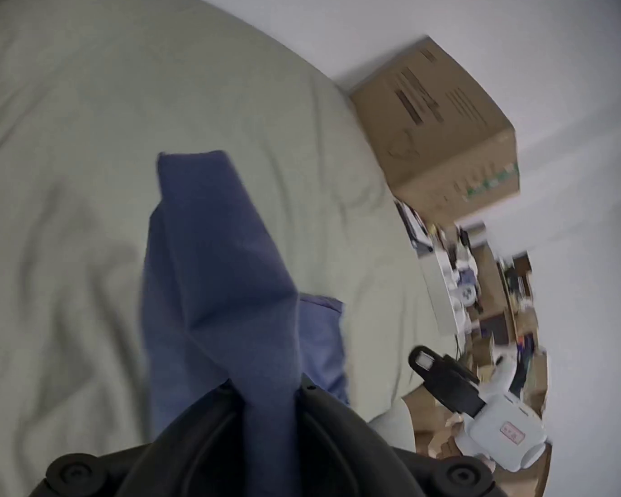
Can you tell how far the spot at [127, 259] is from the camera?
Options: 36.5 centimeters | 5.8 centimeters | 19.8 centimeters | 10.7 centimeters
19.8 centimeters
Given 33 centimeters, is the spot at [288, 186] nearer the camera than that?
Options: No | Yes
No
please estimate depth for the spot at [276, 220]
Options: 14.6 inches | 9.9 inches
14.6 inches
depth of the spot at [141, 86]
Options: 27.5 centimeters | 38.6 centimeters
27.5 centimeters
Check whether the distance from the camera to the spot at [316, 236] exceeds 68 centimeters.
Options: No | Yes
No
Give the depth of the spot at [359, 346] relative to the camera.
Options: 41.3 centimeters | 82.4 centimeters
41.3 centimeters
